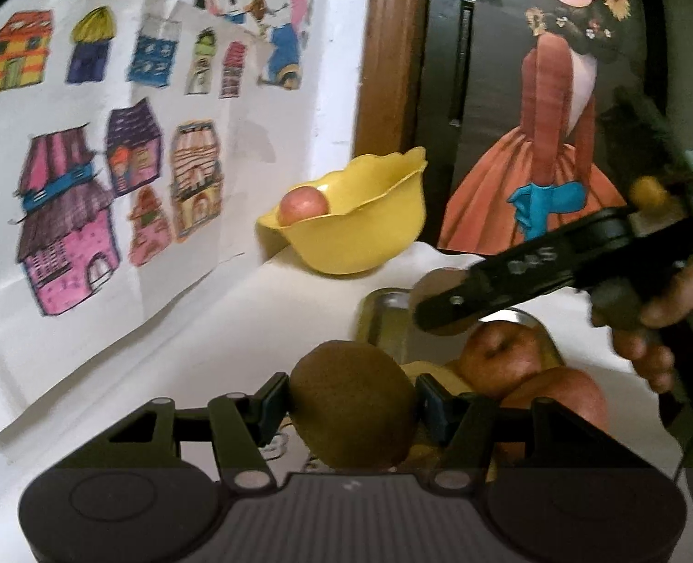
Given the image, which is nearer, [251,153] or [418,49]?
[251,153]

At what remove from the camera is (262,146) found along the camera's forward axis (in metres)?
0.385

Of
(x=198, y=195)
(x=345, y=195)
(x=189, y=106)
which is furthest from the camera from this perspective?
(x=345, y=195)

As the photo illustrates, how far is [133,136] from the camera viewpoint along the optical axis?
0.621 ft

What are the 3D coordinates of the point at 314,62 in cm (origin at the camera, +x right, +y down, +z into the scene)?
(-5.1, -34.7, 45.8)

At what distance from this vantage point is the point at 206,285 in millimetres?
331

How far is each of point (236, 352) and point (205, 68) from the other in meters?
0.254

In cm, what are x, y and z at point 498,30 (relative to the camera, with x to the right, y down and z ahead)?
(35.2, -59.6, 57.9)

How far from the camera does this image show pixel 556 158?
712 millimetres

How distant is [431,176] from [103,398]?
744mm

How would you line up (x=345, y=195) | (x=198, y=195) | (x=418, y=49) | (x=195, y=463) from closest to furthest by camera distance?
(x=195, y=463) → (x=198, y=195) → (x=345, y=195) → (x=418, y=49)

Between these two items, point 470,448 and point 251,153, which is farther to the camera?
point 251,153

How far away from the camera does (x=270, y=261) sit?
1.462 ft

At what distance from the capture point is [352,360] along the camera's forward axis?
0.128m

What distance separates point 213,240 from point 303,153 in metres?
0.256

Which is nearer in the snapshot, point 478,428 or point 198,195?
point 478,428

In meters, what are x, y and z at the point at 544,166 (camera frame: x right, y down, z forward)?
(0.497, -0.296, 0.723)

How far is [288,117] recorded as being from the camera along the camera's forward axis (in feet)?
1.419

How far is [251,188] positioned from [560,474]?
395 millimetres

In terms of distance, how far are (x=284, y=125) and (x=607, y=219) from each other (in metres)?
0.413

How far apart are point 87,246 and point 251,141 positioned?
23.6 cm

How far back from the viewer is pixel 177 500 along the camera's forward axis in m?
0.047

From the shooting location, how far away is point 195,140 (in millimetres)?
262
